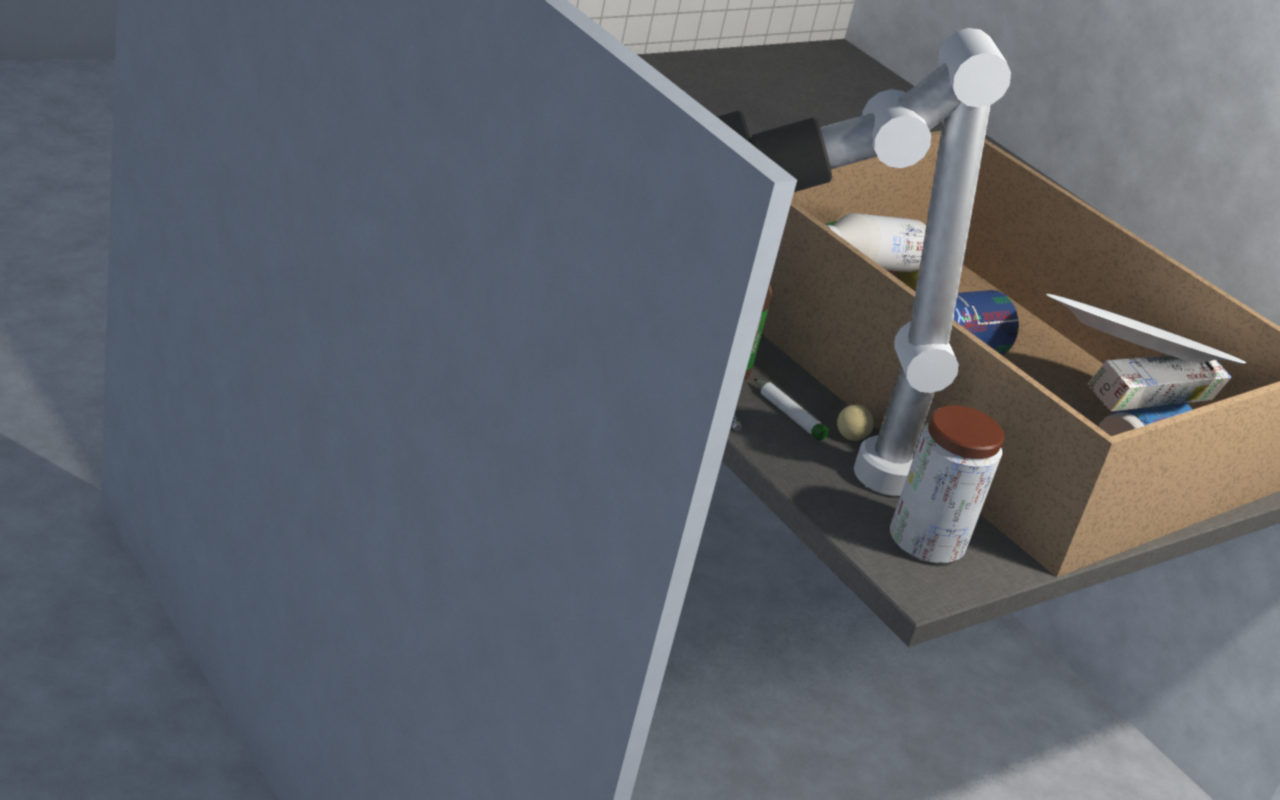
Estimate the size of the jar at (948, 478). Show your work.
Actual span ≈ 16.0 cm
Opposite edges: (918, 558), (974, 409)
Apparent span = √((974 − 918)² + (558 − 409)²) = 159 px
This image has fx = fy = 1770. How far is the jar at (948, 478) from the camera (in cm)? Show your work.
Distance = focal length × actual span / apparent span = 1770 × 16.0 / 159 = 178.1 cm
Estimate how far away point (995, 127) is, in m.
2.74
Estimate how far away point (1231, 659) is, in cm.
254.0
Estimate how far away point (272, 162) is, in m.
1.94
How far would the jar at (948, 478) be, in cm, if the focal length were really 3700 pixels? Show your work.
Distance = focal length × actual span / apparent span = 3700 × 16.0 / 159 = 372.3 cm
